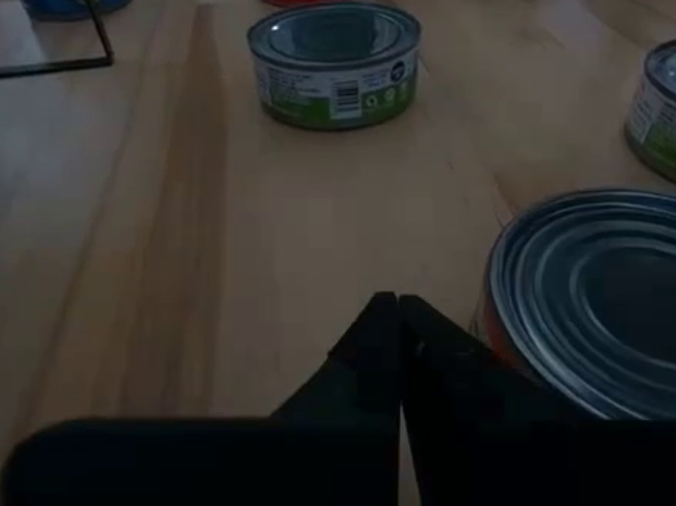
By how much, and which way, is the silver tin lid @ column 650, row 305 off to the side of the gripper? 2.2 in right, roughly.
